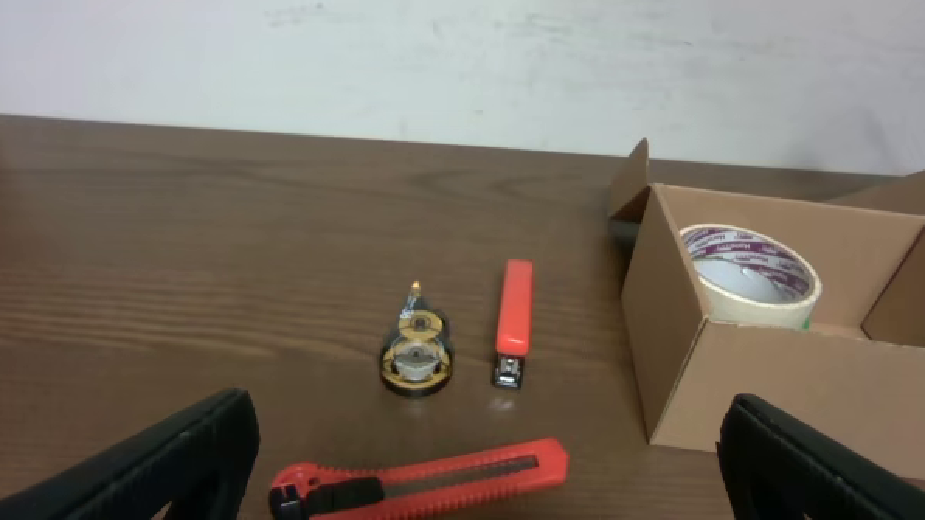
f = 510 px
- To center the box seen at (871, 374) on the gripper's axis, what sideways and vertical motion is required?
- Move 0.182 m right and 0.088 m down.
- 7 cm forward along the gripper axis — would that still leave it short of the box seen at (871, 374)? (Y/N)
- Y
